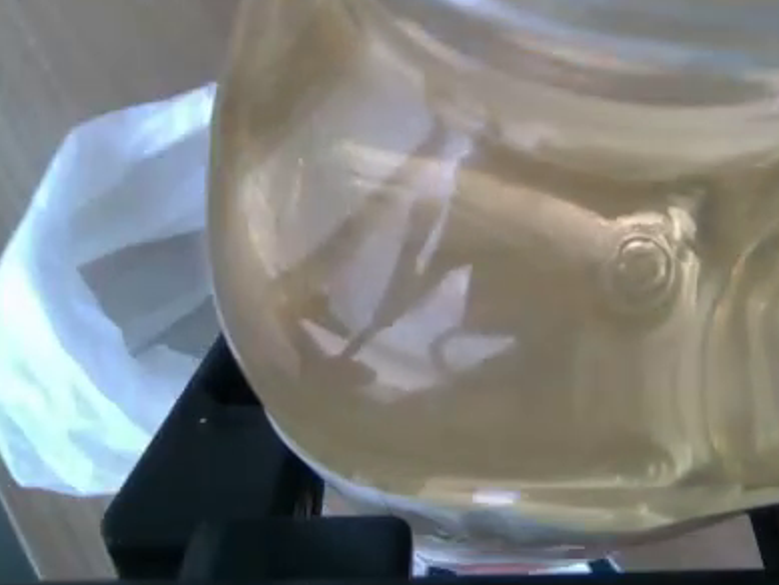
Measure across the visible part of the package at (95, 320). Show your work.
Real size ≈ 20.9 cm
Endpoints: (92, 121), (98, 493)
Size in pixels = √((98 − 92)² + (493 − 121)²) = 372 px
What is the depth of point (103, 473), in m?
0.314
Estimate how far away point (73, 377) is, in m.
0.302
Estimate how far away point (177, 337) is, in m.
0.394
